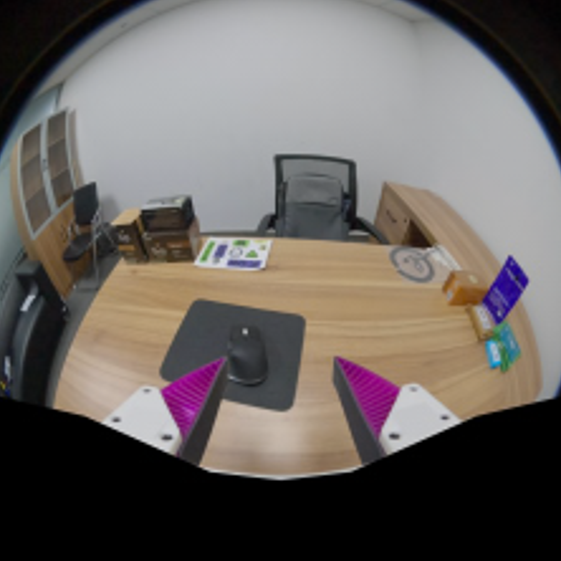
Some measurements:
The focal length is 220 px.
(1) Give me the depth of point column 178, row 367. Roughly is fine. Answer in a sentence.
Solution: The distance from the camera to point column 178, row 367 is 36 cm.
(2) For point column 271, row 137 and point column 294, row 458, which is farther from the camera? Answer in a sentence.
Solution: As for point column 271, row 137 and point column 294, row 458, the farther away is point column 271, row 137.
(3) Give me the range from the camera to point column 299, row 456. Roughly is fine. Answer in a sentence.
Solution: Relative to the camera, point column 299, row 456 sits at a depth of 26 cm.
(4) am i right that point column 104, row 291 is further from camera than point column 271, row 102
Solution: no
